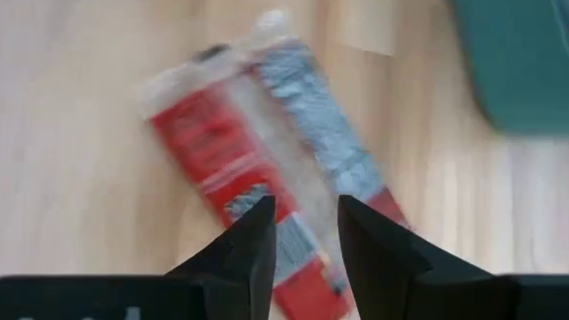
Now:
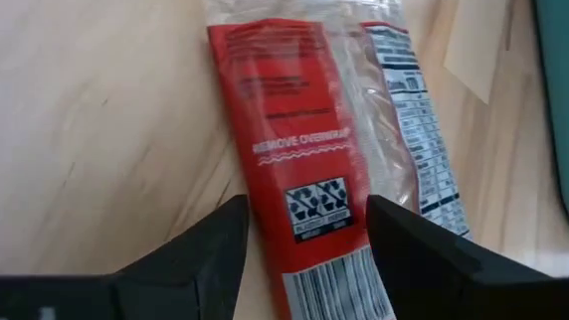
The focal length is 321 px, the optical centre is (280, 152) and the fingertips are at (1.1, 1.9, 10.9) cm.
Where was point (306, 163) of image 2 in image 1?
[234, 182]
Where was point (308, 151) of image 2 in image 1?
[234, 175]
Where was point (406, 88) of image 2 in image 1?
[303, 96]
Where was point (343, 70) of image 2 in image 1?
[246, 108]
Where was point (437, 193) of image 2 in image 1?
[341, 159]
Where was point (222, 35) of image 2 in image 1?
[156, 122]
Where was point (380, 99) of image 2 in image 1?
[281, 114]
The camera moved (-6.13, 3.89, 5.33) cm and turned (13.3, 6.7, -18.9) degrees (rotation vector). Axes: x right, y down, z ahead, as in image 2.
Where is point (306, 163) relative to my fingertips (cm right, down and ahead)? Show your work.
In image 1: (234, 182)
Lens distortion: small
Without the rotation = (234, 182) rotated by (-13.3, -6.7, 18.9) degrees = (172, 236)
Disparity in x = 172 - 306 = -134 px
Pixels from centre = 172 - 280 = -108 px
Depth = (focal length · move right - pixels from centre · move ahead) / disparity = (321 · (-6.13) - (-108) · 5.33) / (-134) = (-1967.73 - (-575.64)) / (-134) = -1392.09 / (-134) = 10.4 cm
Right of the camera = (x - centre x) · depth / focal length = (306 - 280) · 10.4 / 321 = 0.8 cm
Down from the camera = (y - centre y) · depth / focal length = (163 - 152) · 10.4 / 321 = 0.4 cm
Offset = (right, down, depth) - fingertips = (0.8, 0.4, 10.4) - (1.1, 1.9, 10.9) = (-0.3, -1.5, -0.5) cm
Between the fingers? maybe
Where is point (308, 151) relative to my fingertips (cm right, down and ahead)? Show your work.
In image 1: (234, 175)
Lens distortion: small
Without the rotation = (234, 175) rotated by (-13.3, -6.7, 18.9) degrees = (175, 229)
Disparity in x = 175 - 308 = -133 px
Pixels from centre = 175 - 280 = -105 px
Depth = (focal length · move right - pixels from centre · move ahead) / disparity = (321 · (-6.13) - (-105) · 5.33) / (-133) = (-1967.73 - (-559.65)) / (-133) = -1408.08 / (-133) = 10.6 cm
Right of the camera = (x - centre x) · depth / focal length = (308 - 280) · 10.6 / 321 = 0.9 cm
Down from the camera = (y - centre y) · depth / focal length = (151 - 152) · 10.6 / 321 = 0.0 cm
Offset = (right, down, depth) - fingertips = (0.9, 0.0, 10.6) - (1.1, 1.9, 10.9) = (-0.2, -1.9, -0.3) cm
Between the fingers? no
